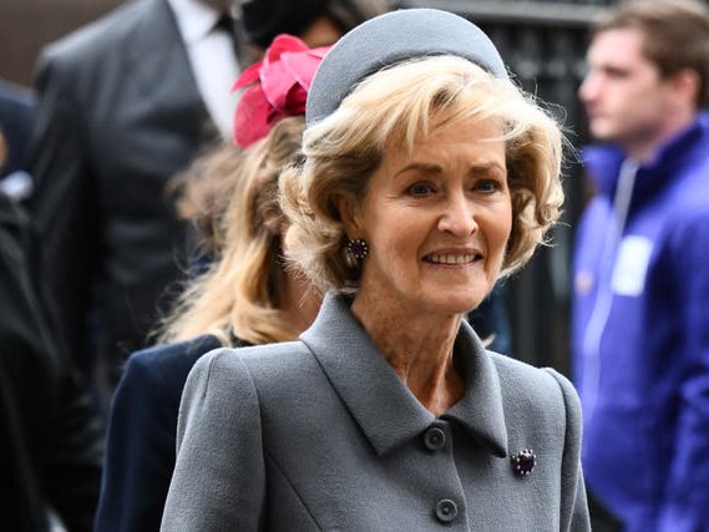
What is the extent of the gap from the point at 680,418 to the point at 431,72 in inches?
230

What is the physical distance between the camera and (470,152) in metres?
4.96

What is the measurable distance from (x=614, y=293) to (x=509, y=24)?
3.08 metres

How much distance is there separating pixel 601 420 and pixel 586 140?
13.1 ft

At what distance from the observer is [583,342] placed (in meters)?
11.9

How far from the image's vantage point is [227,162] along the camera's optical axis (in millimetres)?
7286

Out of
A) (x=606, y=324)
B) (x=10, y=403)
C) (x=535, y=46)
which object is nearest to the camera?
(x=10, y=403)

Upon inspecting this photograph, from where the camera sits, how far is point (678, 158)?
37.6 ft

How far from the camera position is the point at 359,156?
5027 millimetres

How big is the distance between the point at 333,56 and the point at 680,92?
7037mm

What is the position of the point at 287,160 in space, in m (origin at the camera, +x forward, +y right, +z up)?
(6.36, -0.11, 0.18)

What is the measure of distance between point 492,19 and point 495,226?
360 inches

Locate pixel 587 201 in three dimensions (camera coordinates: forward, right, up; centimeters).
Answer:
(1517, 95, 26)

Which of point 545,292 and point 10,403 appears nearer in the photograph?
point 10,403

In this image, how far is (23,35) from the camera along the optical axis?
620 inches

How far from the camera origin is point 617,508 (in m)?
11.1

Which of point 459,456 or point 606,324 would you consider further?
point 606,324

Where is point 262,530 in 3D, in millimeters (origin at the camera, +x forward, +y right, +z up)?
(4926, -122, -349)

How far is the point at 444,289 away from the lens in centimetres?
500

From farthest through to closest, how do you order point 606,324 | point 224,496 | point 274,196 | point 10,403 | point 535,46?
point 535,46
point 606,324
point 10,403
point 274,196
point 224,496

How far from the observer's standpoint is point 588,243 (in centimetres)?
1261

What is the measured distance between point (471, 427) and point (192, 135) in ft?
18.0

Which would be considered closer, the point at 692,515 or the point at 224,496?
the point at 224,496
